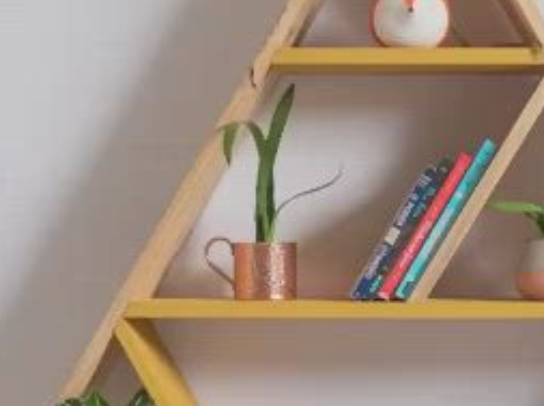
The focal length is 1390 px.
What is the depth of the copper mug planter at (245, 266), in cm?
201.2
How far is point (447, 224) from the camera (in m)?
1.958
